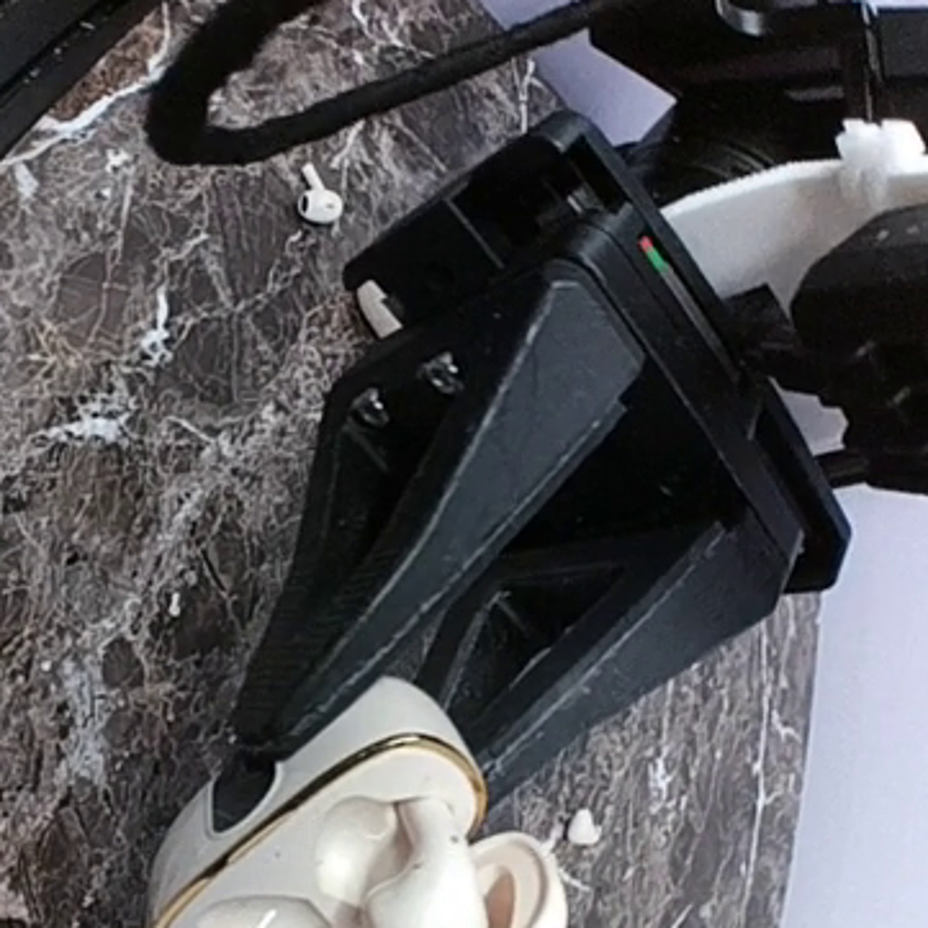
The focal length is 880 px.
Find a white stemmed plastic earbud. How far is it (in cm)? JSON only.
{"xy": [430, 921], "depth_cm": 9.9}
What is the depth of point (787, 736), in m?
0.636
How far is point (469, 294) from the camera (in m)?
0.146
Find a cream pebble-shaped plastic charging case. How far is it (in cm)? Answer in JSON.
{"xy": [253, 903], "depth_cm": 11.0}
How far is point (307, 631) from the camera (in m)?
0.124
